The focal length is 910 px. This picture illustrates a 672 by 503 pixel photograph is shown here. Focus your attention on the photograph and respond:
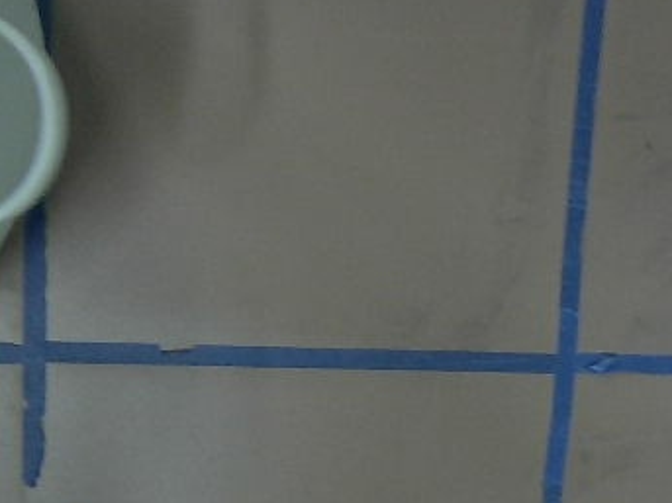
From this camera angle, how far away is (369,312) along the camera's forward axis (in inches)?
16.58

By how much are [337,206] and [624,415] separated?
172mm

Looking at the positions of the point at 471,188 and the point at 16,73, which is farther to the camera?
the point at 471,188

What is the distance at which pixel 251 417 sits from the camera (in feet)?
1.402

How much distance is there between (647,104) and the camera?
410 mm

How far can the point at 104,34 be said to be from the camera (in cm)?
40.4

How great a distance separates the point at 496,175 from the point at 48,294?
0.207 meters

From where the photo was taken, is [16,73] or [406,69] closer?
[16,73]

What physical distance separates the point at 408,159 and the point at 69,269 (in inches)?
6.20

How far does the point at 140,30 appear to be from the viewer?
1.324ft

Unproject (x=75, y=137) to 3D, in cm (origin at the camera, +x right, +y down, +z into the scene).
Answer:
(-11.1, -4.9, 40.9)

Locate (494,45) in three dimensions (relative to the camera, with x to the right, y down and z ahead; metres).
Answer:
(0.071, -0.092, 0.406)

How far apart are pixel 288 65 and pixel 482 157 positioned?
9.5 centimetres

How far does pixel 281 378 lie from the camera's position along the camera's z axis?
425mm

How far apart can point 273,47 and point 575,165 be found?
5.74 inches

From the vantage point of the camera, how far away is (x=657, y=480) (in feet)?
1.423

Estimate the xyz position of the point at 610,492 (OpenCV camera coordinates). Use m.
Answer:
(0.135, 0.119, 0.434)

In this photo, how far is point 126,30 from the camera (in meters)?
0.404

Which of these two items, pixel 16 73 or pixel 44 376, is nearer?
pixel 16 73

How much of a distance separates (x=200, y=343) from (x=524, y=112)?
0.594 ft

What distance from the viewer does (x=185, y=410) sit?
16.79 inches
